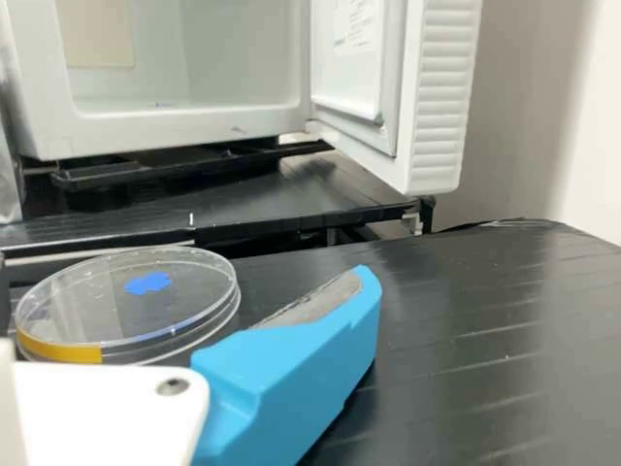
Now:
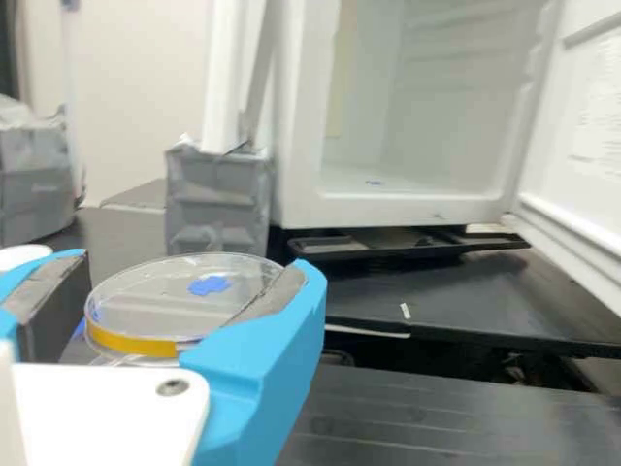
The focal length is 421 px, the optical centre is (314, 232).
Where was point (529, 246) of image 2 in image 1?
[332, 148]
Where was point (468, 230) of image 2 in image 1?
[277, 142]
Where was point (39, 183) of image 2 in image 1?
out of view
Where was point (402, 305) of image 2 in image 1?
[190, 214]
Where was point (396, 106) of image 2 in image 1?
[188, 27]
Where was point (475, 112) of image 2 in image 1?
[260, 19]
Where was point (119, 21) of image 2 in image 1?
out of view
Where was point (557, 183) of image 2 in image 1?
[331, 74]
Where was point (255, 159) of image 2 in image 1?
out of view
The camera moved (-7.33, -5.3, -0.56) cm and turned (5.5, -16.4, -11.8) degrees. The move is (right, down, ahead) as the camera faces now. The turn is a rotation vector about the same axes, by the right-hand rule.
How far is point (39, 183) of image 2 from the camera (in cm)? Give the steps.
Match in image 1: out of view, so can't triangulate
Estimated depth ≈ 42.8 cm
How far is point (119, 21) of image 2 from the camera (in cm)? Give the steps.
Match in image 1: out of view, so can't triangulate
Estimated depth ≈ 124.5 cm
